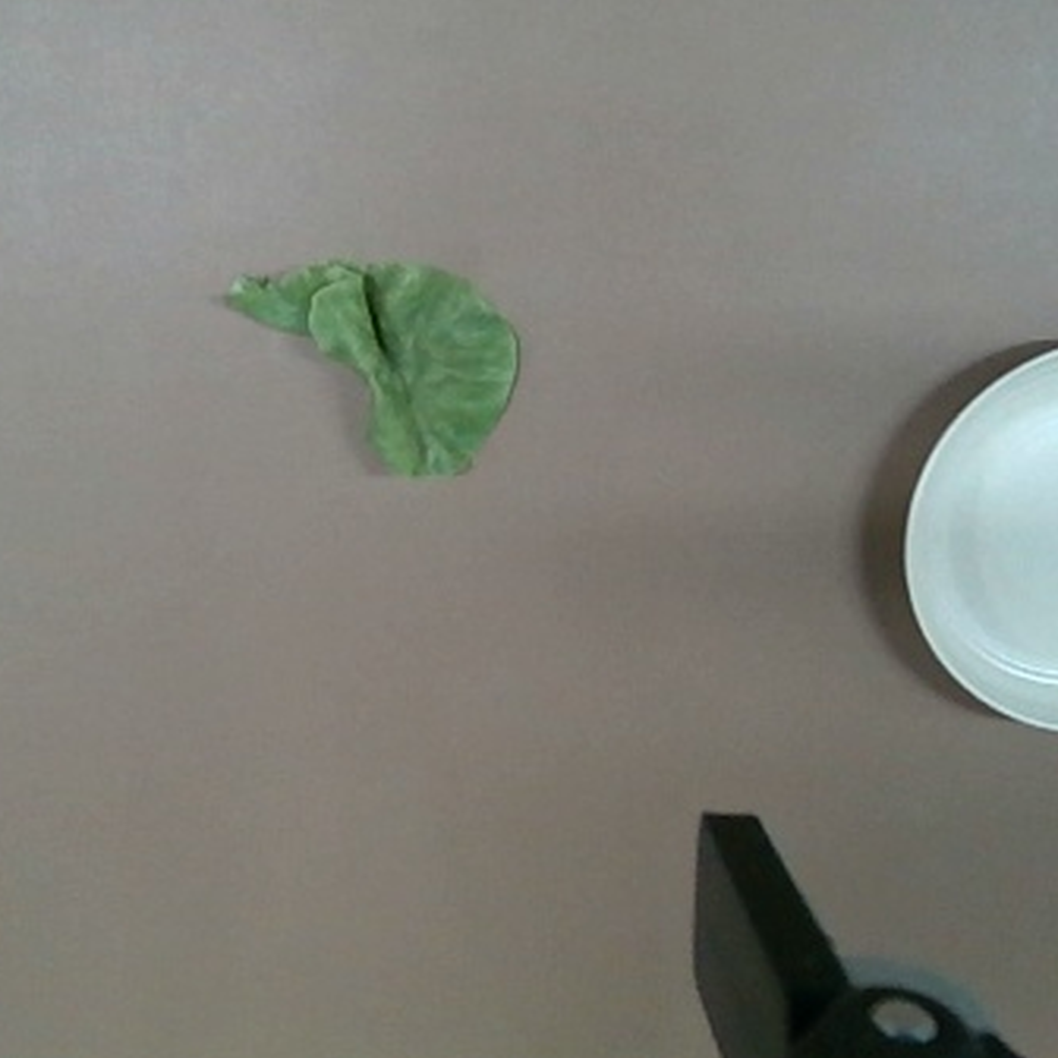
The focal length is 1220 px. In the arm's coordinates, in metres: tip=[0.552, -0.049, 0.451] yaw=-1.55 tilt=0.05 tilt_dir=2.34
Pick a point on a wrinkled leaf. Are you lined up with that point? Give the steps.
Wrinkled leaf: at (429, 344)
Going straight down, the gripper lands at: (429, 427)
Gap right in the picture ~ 0.001 m
Gap up in the picture ~ 0.041 m
Picture right, in the arm's axes = (cos(yaw), sin(yaw)) = (cos(-1.55), sin(-1.55)) = (0.021, -1.000)
Picture up, in the arm's axes = (-sin(yaw), cos(yaw)) = (1.000, 0.021)
Move = gap right * picture right + gap up * picture up = 0.001 * (0.021, -1.000) + 0.041 * (1.000, 0.021) = (0.041, 0.000) m
New position = tip + move = (0.552, -0.049) + (0.041, 0.000) = (0.593, -0.049) m
Length of the move = sqrt(0.041**2 + 0.000**2) = 0.041 m
Lined up (within 0.02 m)? 0.041 >= 0.02, so no
